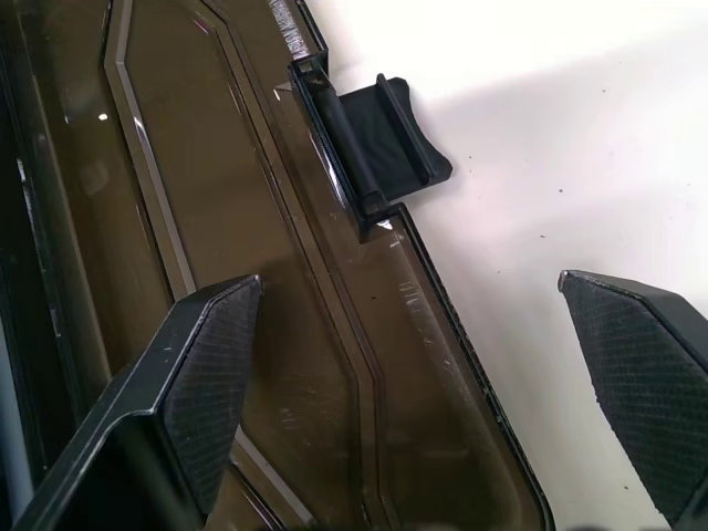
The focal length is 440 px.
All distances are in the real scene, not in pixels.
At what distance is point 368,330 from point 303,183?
0.040 m

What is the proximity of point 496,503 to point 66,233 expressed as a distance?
111 mm

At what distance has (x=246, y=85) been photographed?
118mm

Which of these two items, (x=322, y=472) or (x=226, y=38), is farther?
(x=226, y=38)

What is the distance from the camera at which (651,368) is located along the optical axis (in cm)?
7.1

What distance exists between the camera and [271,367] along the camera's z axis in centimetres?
9.7

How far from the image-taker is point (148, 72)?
0.384ft

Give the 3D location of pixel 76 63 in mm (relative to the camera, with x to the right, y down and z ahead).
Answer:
(-74, -54, 116)

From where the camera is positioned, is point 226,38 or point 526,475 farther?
point 226,38

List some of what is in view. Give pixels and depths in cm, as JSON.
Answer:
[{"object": "lid", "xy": [278, 333], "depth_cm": 10.0}]

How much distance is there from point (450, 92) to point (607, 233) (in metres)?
0.058

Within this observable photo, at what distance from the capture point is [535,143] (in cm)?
12.1

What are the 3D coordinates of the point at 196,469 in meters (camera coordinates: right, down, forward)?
(-0.024, 0.032, 0.066)

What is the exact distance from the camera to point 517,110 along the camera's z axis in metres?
0.123

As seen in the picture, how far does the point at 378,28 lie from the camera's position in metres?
0.130

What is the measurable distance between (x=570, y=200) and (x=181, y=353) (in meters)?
0.102

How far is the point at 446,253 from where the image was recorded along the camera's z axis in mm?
113
